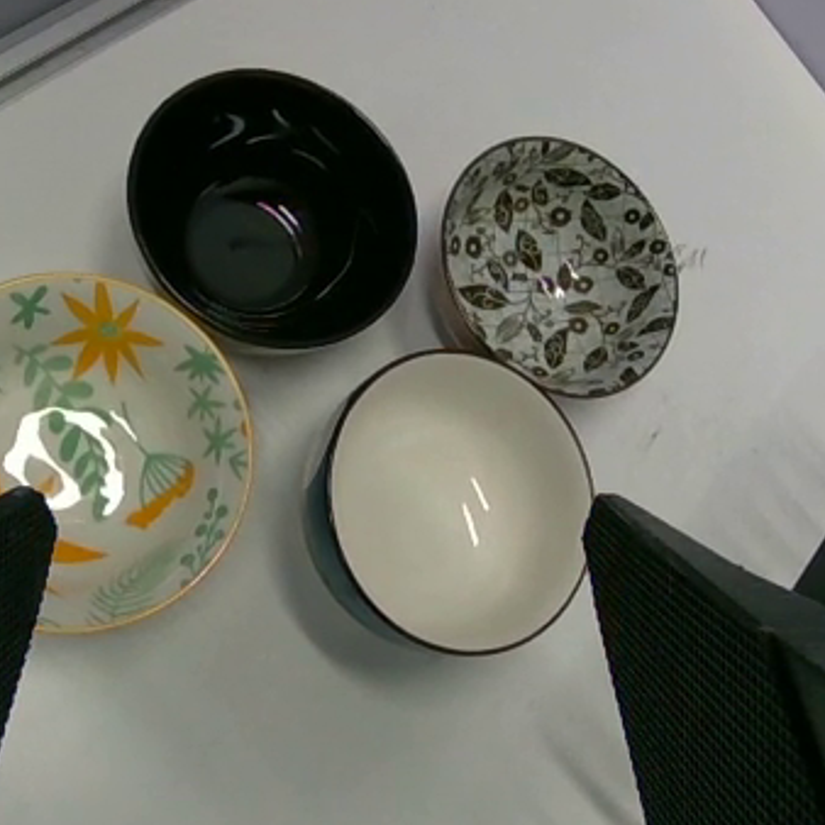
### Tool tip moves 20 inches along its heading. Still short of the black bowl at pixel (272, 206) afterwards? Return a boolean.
false

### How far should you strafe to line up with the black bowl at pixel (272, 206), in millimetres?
left: 32 millimetres

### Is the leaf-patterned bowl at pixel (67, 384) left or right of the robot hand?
left

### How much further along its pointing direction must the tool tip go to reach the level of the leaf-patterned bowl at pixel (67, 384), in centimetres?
14.8 centimetres

